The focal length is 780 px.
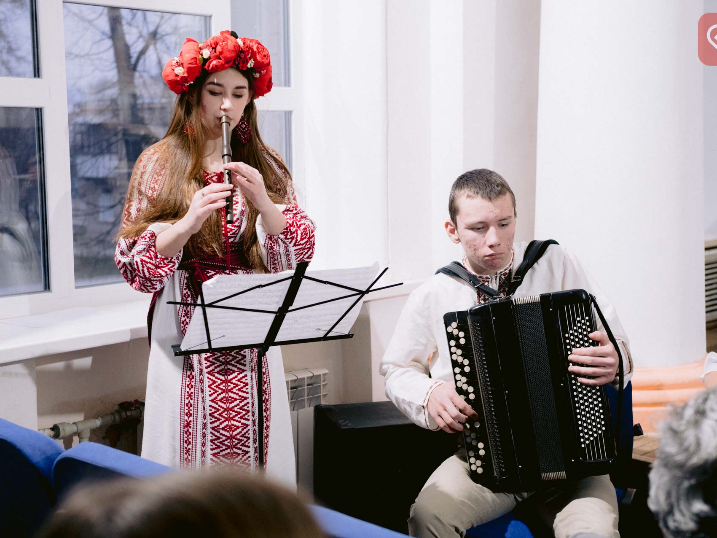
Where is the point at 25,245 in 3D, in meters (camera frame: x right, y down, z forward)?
(-1.15, -0.08, 2.70)

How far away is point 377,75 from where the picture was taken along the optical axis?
3246 millimetres

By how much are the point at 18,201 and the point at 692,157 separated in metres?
2.51

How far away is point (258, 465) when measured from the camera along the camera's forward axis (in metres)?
2.13

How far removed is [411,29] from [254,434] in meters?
1.98

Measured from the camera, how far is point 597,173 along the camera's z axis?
3.05 metres

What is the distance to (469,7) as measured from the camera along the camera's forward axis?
3.33 metres

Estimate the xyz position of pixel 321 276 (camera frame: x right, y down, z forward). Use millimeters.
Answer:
(-86, 17, 1834)

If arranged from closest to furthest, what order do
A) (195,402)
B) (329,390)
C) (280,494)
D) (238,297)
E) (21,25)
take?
1. (280,494)
2. (238,297)
3. (195,402)
4. (21,25)
5. (329,390)

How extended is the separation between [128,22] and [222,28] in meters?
0.38

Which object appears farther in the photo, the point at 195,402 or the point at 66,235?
the point at 66,235

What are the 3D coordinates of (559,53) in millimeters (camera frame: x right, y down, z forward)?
(807, -867, 3139)

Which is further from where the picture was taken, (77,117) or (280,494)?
(77,117)

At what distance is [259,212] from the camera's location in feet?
7.10

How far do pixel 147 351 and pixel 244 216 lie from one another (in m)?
0.76

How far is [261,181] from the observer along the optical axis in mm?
1982

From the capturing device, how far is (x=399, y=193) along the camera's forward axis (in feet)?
11.0

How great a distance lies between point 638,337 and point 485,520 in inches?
53.8

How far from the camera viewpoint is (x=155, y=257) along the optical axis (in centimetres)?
199

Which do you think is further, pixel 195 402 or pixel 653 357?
pixel 653 357

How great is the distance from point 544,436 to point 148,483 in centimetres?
149

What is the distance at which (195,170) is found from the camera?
2.16m

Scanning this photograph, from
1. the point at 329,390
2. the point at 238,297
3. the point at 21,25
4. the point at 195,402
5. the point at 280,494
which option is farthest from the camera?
the point at 329,390
